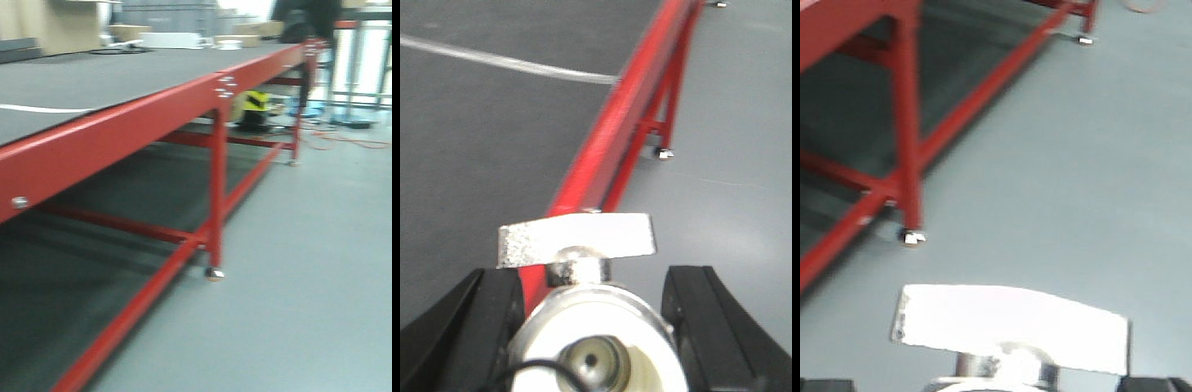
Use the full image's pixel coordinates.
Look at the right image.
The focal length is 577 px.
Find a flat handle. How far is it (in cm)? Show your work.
Location: (1015, 328)
Edges: (897, 306), (1129, 340)
Apparent span = √((1129 − 897)² + (340 − 306)²) = 234 px
Actual span ≈ 9.1 cm
Distance = focal length × actual span ÷ apparent span = 577 × 9.1 ÷ 234 = 22.4 cm
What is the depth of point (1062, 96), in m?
2.086
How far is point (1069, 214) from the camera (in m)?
1.657
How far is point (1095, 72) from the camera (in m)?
2.223
